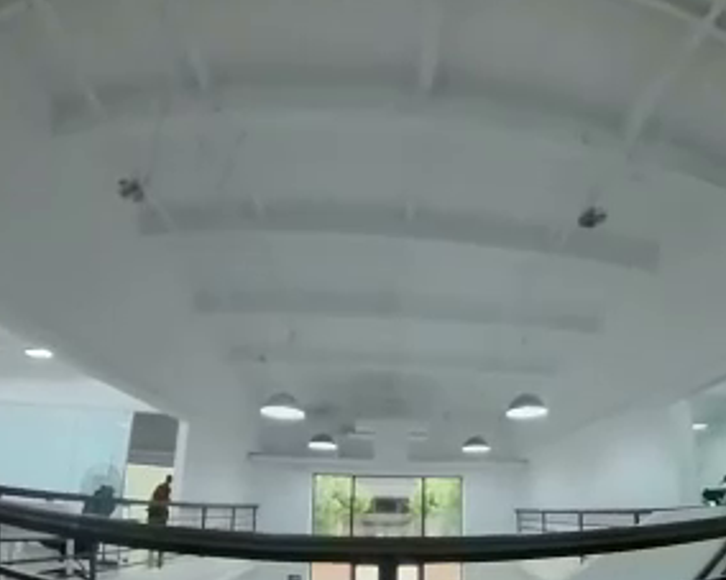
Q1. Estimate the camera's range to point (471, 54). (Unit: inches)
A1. 96.6 inches

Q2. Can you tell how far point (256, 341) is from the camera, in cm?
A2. 598.4 centimeters

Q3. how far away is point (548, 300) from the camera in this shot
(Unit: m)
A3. 4.559 meters

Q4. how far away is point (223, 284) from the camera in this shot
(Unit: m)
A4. 5.058 meters

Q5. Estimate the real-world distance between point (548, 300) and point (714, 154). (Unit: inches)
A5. 101.4 inches

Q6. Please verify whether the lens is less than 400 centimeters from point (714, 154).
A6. yes

